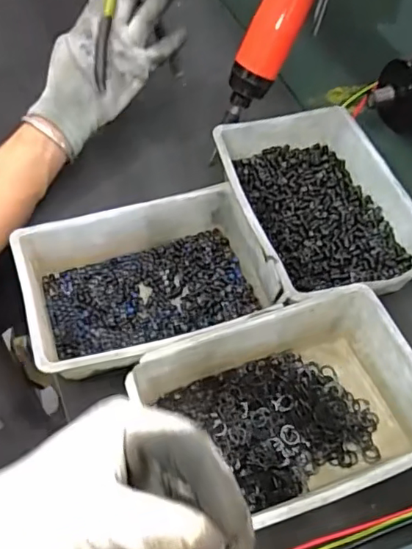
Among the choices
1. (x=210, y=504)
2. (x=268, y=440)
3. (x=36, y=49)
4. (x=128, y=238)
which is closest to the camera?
(x=210, y=504)

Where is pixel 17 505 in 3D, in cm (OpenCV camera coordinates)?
(-9.2, 11.3, 24.6)

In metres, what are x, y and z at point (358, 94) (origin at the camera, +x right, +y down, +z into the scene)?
(0.176, -0.206, 0.698)

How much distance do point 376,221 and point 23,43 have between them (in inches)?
20.64

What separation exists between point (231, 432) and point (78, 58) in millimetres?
386

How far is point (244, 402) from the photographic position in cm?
42.1

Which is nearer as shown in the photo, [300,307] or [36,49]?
[300,307]

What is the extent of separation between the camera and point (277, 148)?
0.580 meters

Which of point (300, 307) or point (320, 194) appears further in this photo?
point (320, 194)

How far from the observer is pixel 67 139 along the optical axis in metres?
0.551

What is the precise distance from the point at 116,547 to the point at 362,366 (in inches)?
11.65

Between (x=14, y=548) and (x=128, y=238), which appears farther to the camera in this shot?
(x=128, y=238)

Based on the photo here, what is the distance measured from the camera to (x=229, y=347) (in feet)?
1.383

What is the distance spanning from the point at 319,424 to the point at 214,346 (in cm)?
10.1

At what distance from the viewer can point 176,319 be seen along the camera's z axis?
47.6 cm

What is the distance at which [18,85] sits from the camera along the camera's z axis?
0.759 metres

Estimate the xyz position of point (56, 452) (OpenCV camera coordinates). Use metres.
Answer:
(-0.074, 0.089, 0.256)

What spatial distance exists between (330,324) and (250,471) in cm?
13.9

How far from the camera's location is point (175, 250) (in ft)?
1.708

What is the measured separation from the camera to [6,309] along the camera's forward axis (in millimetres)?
698

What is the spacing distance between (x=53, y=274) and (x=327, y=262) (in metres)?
0.249

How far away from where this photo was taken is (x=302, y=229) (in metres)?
0.533

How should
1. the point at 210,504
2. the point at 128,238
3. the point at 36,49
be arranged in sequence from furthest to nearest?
the point at 36,49 → the point at 128,238 → the point at 210,504
